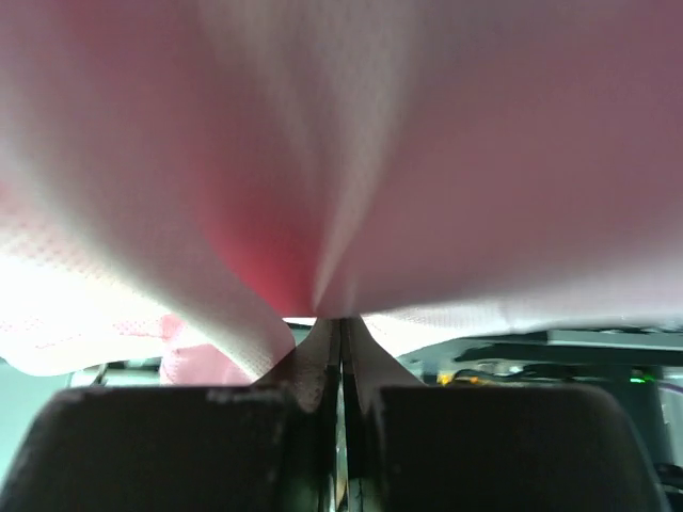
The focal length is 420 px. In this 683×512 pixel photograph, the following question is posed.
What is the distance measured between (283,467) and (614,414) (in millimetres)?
28

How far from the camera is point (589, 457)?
0.102 ft

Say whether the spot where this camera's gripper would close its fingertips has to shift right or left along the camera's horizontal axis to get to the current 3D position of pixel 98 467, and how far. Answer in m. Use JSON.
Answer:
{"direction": "left", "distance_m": 0.017}

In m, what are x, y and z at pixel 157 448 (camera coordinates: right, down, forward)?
(-0.014, 0.014, 0.032)

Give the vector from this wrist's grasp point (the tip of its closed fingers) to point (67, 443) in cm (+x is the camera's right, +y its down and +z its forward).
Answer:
(-2.0, -0.5, -11.7)

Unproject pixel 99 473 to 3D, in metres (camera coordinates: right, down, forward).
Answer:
(-0.018, 0.016, 0.031)

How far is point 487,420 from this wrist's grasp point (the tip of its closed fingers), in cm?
11.7

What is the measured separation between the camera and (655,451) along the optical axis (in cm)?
25.6

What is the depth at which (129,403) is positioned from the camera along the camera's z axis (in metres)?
0.03

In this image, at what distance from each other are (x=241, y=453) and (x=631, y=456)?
0.03 m

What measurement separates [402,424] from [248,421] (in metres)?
0.01

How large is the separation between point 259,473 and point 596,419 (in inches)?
1.05

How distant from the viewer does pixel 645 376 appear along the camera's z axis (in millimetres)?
270

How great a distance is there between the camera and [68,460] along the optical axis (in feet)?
0.10

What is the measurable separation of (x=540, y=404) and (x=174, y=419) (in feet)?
0.10

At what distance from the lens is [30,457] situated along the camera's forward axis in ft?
0.10

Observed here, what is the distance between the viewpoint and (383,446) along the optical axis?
3.2 centimetres

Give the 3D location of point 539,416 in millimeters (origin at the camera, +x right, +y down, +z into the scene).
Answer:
(15, 12, 33)

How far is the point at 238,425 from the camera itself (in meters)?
0.03

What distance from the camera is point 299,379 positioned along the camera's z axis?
8.3 cm
